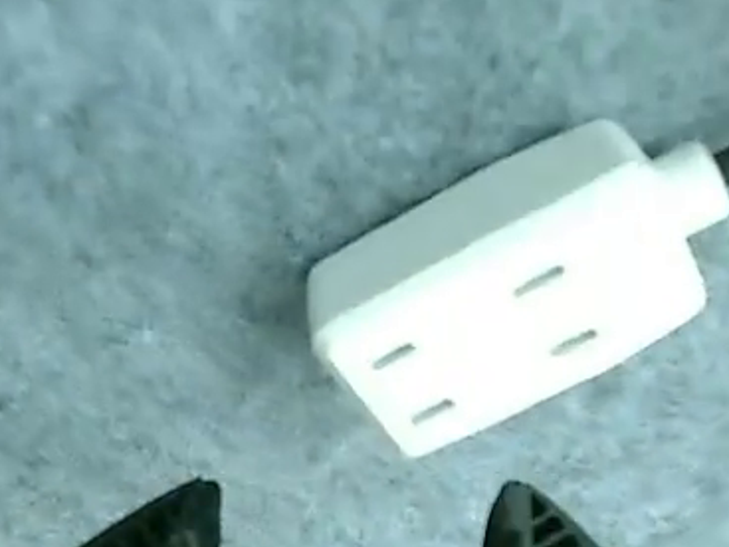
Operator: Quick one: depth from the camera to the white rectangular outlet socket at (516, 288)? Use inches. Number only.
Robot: 5.0
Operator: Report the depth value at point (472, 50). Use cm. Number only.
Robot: 12.5
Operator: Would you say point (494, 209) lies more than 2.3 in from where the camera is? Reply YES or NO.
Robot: YES
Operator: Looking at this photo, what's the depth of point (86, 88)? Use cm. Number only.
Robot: 12.5
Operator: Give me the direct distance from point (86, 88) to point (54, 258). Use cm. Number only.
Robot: 3.0
